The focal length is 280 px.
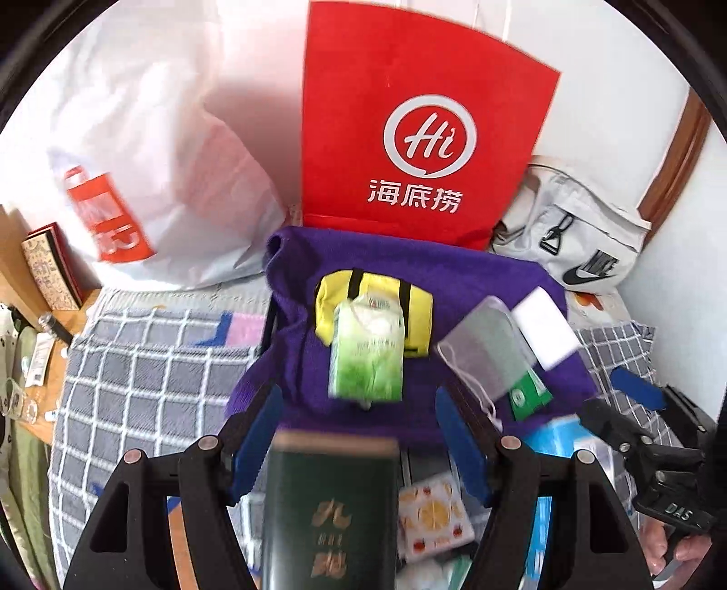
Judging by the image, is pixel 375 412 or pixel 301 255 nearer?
pixel 375 412

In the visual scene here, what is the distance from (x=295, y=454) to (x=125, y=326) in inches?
9.39

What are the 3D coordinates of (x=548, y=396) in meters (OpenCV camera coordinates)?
(0.200, 0.085, 0.237)

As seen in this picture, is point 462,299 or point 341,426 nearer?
point 341,426

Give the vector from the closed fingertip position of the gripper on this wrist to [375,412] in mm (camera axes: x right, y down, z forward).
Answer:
(14, 45, 90)

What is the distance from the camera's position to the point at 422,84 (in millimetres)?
163

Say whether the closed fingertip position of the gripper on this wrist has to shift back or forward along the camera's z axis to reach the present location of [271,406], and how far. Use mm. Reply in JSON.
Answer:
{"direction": "back", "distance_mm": 30}

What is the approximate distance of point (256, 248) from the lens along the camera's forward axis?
0.262 metres

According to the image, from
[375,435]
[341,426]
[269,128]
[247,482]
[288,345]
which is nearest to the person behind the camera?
[247,482]

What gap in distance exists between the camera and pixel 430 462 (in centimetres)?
20.5

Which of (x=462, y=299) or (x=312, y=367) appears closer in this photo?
(x=312, y=367)

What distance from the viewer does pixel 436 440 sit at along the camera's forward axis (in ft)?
0.617

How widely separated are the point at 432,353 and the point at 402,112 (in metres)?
0.221

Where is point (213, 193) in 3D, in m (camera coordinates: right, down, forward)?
(-0.113, -0.095, 0.181)

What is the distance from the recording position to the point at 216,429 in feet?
0.639

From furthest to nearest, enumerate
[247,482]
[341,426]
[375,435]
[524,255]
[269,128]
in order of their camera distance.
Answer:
[524,255]
[269,128]
[341,426]
[375,435]
[247,482]

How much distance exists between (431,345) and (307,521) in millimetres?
193

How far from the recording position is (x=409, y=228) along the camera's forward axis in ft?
0.964

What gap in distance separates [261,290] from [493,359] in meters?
0.248

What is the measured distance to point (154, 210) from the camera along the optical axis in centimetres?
15.0

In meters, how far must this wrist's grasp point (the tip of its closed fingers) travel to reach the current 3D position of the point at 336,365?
0.073

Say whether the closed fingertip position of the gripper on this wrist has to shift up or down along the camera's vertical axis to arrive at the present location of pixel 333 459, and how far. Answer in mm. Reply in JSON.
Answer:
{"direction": "down", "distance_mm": 49}

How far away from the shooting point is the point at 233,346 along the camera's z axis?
23.9 centimetres

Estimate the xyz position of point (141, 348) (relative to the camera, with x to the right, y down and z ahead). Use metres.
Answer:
(-0.217, 0.033, 0.216)

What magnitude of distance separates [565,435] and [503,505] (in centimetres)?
18.8

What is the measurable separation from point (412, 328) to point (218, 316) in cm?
18.8

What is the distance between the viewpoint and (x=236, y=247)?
0.241 m
